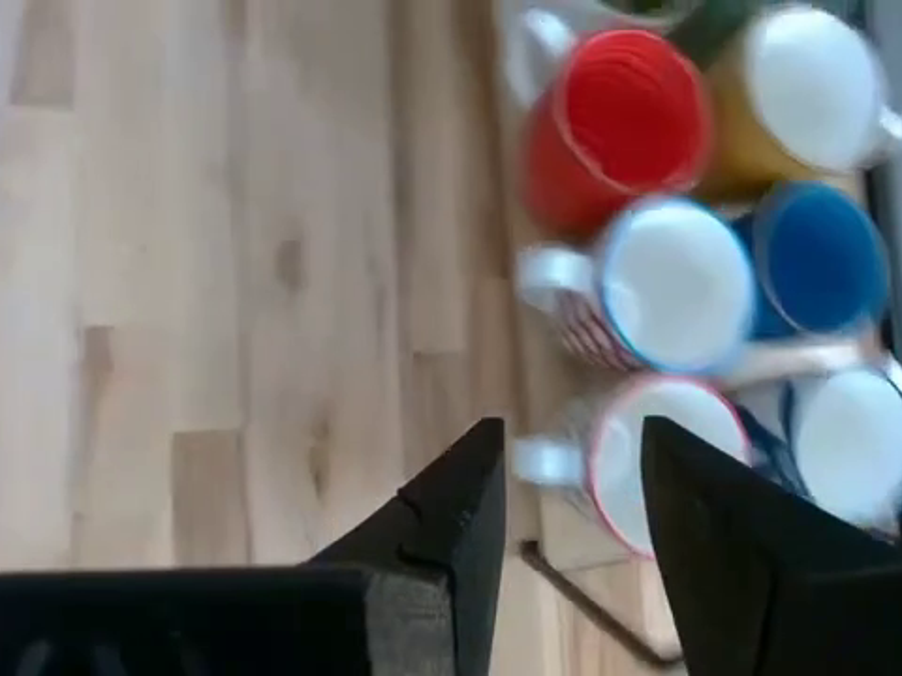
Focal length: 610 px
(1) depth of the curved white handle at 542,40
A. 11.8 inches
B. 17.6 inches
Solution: A.
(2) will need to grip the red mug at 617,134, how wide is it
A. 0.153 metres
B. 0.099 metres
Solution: B.
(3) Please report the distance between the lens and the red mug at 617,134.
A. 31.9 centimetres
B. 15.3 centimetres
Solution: A.
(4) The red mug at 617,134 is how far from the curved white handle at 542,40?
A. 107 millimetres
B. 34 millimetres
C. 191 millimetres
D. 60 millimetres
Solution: D.
